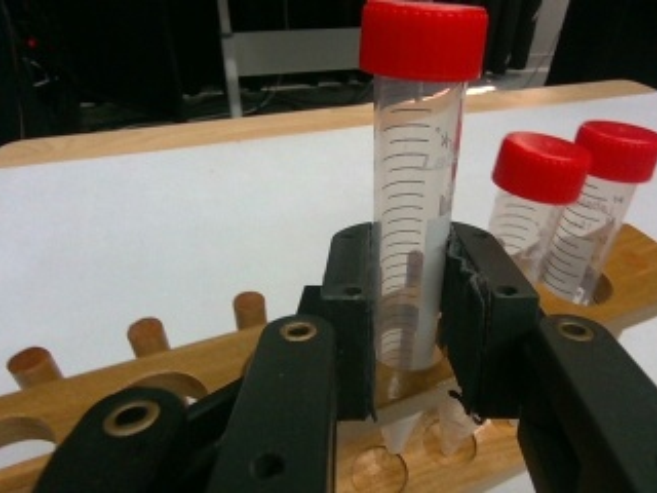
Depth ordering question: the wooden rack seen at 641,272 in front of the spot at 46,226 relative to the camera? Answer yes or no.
Yes

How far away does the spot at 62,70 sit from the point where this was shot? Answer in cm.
170.8 cm

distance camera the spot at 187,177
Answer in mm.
343 mm

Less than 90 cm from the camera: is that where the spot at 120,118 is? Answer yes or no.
No

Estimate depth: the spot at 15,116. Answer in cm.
120.1 cm

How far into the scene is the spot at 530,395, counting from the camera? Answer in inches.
2.6 in

